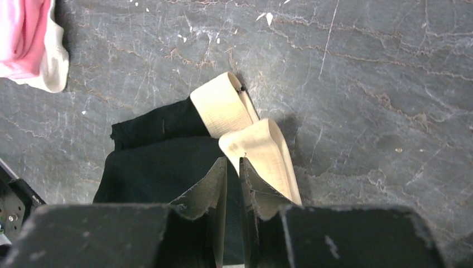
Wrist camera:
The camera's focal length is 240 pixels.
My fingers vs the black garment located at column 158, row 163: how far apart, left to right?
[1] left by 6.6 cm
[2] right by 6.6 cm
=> [1]
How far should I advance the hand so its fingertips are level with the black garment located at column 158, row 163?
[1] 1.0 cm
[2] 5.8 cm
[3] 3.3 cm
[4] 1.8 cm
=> [3]
